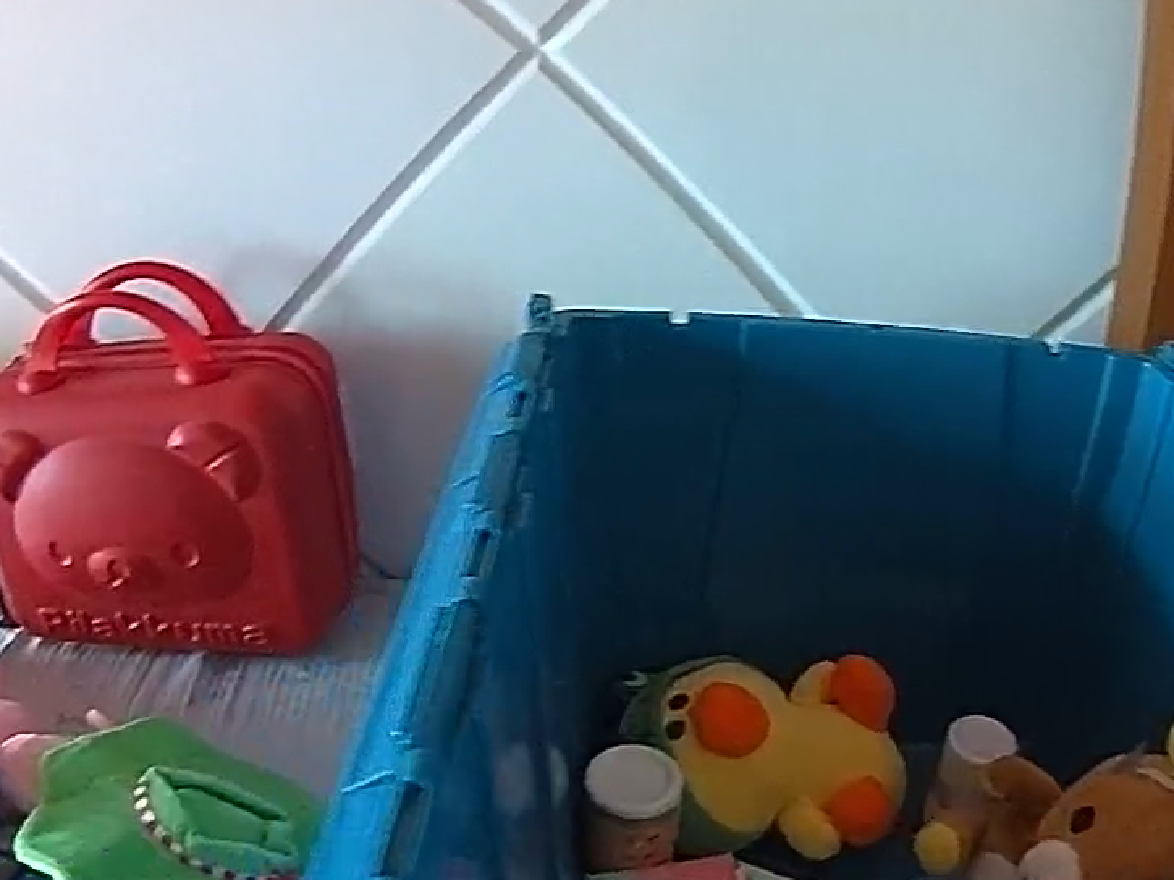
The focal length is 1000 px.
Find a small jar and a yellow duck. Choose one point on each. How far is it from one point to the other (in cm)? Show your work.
Small jar: pixel (631, 788), depth: about 51.1 cm
Yellow duck: pixel (802, 759), depth: about 55.7 cm
Difference across the image: about 11.1 cm
Depth difference = 55.7 - 51.1 = 4.6 cm
Straight-line distance = sqrt(difference across the image^2 + depth difference^2) = sqrt(11.1^2 + 4.6^2) = 12.0 cm
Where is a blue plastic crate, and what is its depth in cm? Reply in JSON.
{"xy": [1072, 539], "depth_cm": 55.4}
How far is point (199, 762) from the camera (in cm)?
59.0
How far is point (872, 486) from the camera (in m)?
0.569
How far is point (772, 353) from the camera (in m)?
0.541
